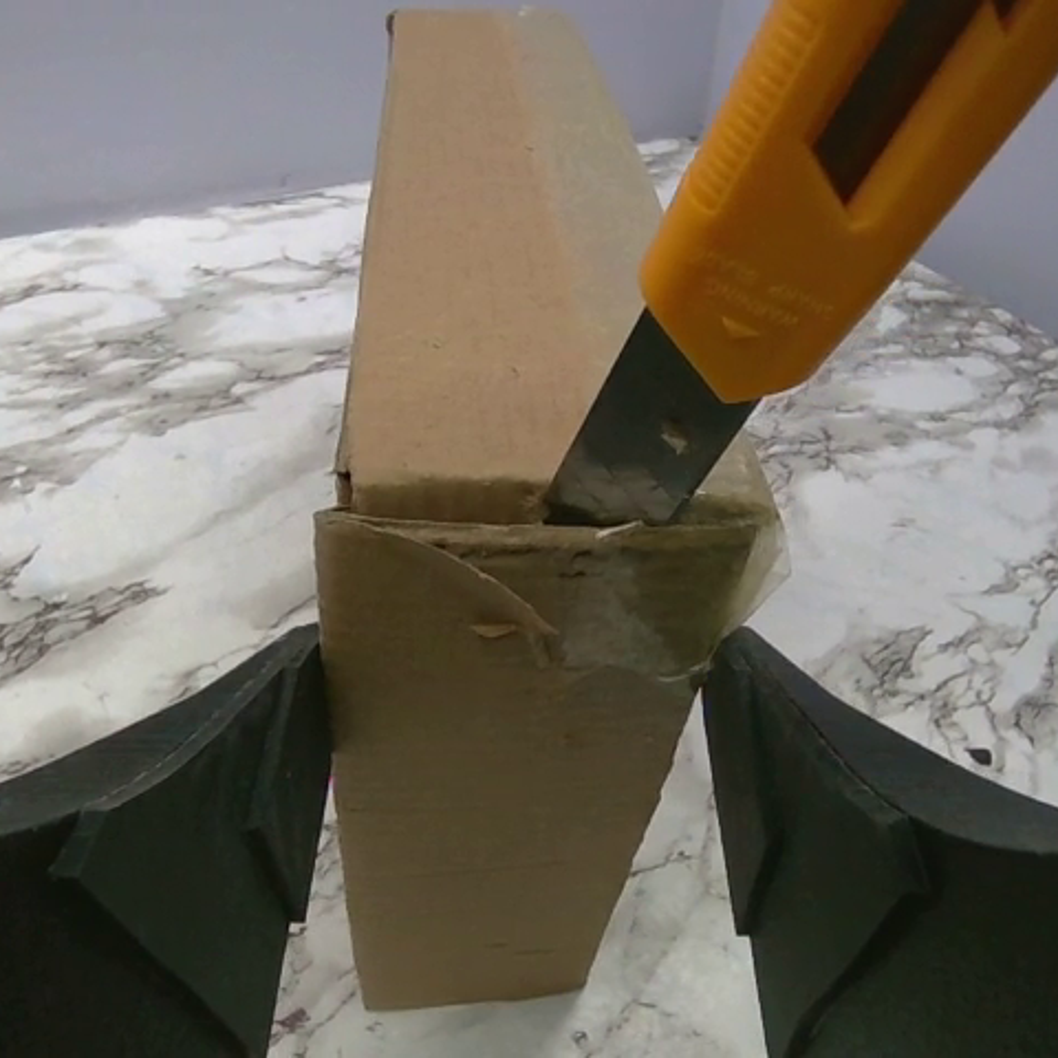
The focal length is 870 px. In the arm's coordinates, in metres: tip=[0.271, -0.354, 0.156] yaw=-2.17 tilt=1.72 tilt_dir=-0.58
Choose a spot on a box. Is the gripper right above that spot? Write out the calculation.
Box: pixel (488, 265)
Where the gripper would land: (521, 649)
Error right in the image ≈ -0.013 m
Error up in the image ≈ 0.052 m
Image right, in the arm's axes = (cos(yaw), sin(yaw)) = (cos(-2.17), sin(-2.17)) = (-0.564, -0.826)
Image up, in the arm's axes = (-sin(yaw), cos(yaw)) = (0.826, -0.564)
Move = error right × image right + error up × image up = -0.013 × (-0.564, -0.826) + 0.052 × (0.826, -0.564) = (0.050, -0.019) m
Target = tip + move = (0.271, -0.354) + (0.050, -0.019) = (0.321, -0.373) m
Distance to move = √(0.050² + (-0.019)²) = 0.053 m
Lined up (within 0.02 m)? 0.053 ≥ 0.02, so no
